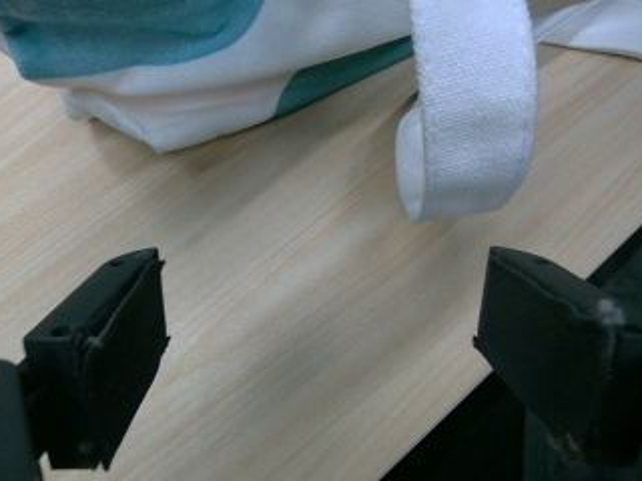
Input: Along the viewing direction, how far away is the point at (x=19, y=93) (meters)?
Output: roughly 0.193 meters
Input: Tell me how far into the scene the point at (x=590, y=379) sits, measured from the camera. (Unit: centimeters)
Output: roughly 6.6 centimeters
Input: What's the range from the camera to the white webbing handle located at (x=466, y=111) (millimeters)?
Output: roughly 91 millimeters
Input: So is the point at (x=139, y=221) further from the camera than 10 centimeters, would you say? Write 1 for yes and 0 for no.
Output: 1
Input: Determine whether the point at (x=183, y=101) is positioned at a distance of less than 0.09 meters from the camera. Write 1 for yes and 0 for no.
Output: 0
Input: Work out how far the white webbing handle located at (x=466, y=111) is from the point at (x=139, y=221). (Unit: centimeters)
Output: roughly 13.3 centimeters
